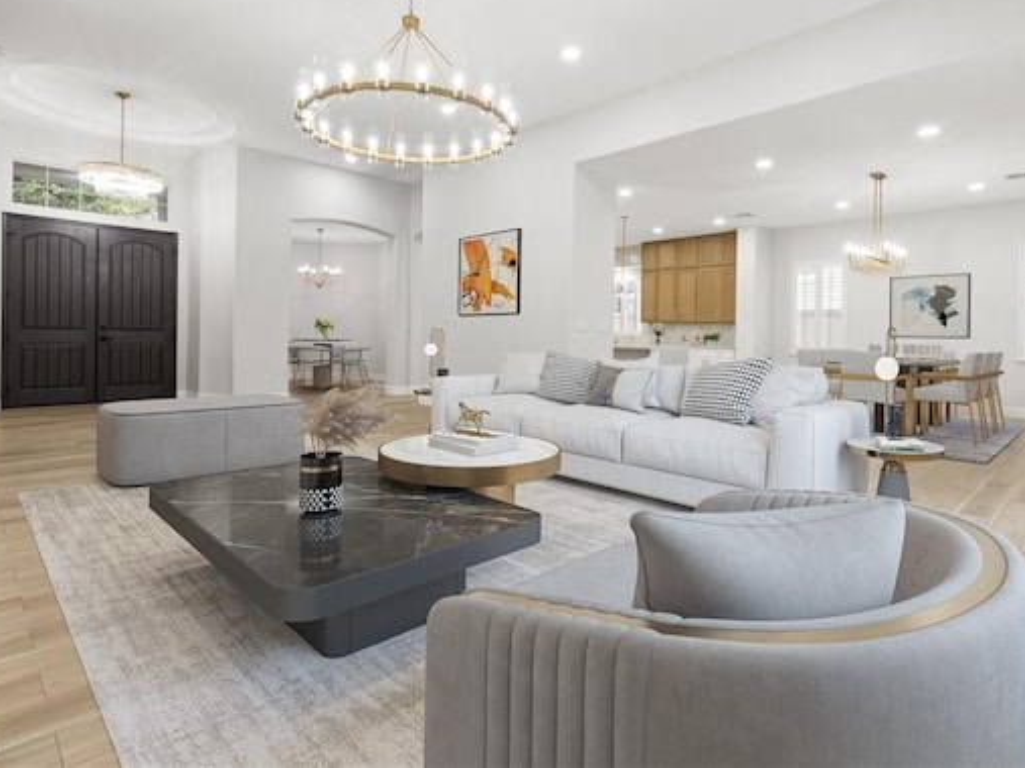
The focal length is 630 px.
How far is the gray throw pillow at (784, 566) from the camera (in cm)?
87.8
